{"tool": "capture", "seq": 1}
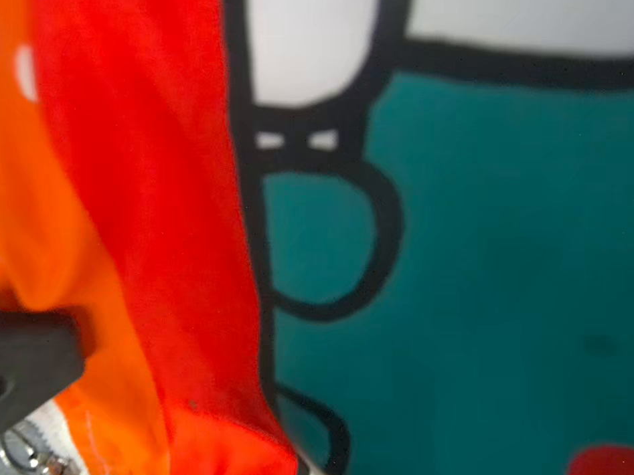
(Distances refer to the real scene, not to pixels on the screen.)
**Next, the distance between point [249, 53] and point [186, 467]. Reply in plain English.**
Close to 0.091 metres.

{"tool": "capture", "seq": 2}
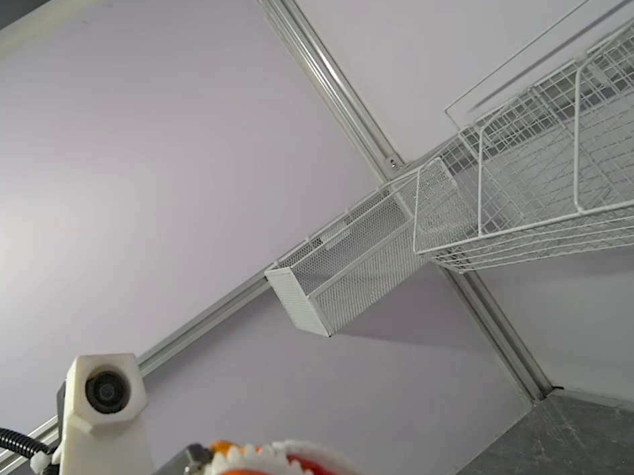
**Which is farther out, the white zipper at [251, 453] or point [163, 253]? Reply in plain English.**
The farther one is point [163, 253].

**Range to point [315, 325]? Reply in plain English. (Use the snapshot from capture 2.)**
It's 0.630 metres away.

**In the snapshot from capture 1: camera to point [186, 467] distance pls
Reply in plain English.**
0.107 metres.

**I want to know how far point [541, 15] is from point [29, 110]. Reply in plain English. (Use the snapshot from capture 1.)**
Close to 0.078 metres.

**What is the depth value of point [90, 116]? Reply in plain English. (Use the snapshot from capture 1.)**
It's roughly 0.070 metres from the lens.

